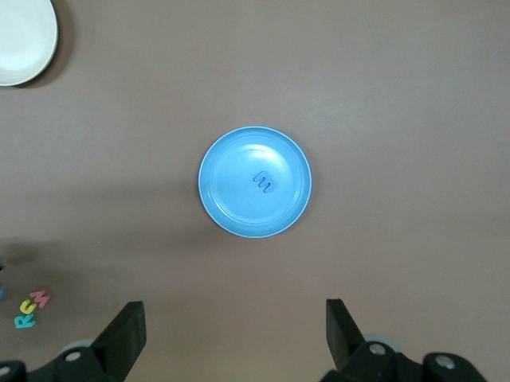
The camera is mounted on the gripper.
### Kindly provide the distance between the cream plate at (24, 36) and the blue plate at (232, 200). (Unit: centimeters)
~46.1cm.

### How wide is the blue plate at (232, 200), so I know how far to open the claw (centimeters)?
~19.9cm.

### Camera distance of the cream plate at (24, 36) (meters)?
~0.532m.

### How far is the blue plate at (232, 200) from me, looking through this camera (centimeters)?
~56.3cm.

